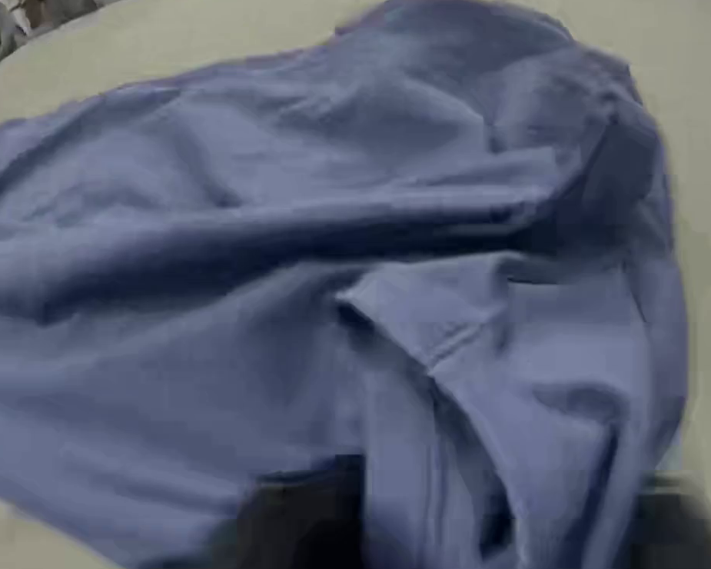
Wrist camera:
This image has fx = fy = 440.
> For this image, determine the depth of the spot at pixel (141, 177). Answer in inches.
It's roughly 7.8 in from the lens.
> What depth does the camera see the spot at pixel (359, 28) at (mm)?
Its depth is about 227 mm.
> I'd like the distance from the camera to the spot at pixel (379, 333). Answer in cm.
Estimated at 11.7 cm.
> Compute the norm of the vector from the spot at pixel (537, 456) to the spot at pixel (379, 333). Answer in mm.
It's about 53 mm.
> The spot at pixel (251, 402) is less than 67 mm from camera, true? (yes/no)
no
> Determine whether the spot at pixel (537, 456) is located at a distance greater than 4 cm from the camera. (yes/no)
yes
